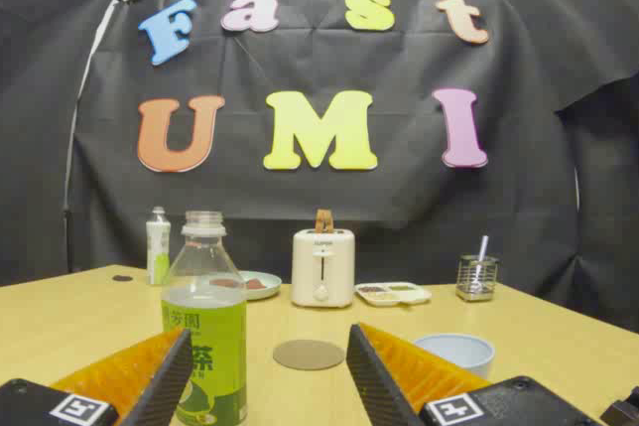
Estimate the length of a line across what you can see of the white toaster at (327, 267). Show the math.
Real size ≈ 11.7 cm
Opposite edges: (292, 267), (354, 268)
Size in pixels = sqrt((354 - 292)^2 + (268 - 267)^2) = 62 px
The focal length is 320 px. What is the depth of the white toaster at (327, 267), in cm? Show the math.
Distance = focal length * real size / size in pixels = 320 * 11.7 / 62 = 60.4 cm
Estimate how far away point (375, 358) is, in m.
0.105
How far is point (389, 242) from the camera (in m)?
0.873
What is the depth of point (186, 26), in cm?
100.6
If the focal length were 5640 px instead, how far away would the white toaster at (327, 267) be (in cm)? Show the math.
Distance = focal length * real size / size in pixels = 5640 * 11.7 / 62 = 1064.3 cm
